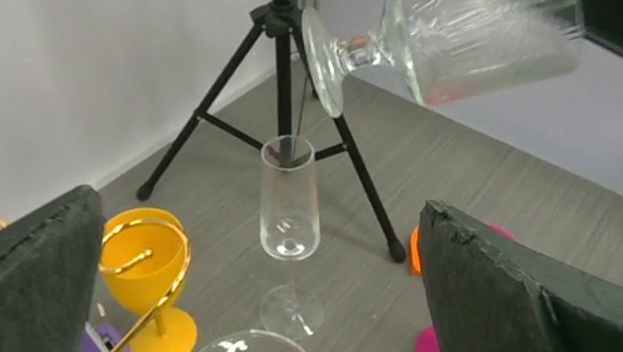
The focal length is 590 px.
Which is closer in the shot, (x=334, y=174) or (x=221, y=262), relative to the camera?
(x=221, y=262)

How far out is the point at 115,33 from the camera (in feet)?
2.50

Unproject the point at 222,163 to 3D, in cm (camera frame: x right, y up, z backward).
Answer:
(-13.3, 1.9, -87.0)

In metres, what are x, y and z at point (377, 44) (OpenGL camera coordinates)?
(0.030, 0.061, -0.273)

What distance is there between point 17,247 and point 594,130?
0.89 meters

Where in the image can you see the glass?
(471, 21)

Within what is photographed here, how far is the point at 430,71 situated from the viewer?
10.31 inches

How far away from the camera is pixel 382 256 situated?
74.8 cm

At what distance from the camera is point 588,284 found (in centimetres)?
9.4

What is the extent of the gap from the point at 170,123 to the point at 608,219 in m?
0.64

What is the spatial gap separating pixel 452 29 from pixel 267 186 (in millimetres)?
308

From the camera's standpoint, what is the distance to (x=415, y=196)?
0.82 m

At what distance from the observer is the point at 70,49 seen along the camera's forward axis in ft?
2.36

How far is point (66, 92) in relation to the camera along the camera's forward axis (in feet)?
2.43

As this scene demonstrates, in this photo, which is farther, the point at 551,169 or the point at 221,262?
the point at 551,169

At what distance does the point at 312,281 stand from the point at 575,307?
64.9 centimetres

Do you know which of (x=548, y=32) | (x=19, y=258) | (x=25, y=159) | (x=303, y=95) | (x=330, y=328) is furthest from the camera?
(x=303, y=95)

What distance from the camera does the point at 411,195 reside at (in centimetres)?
82.8
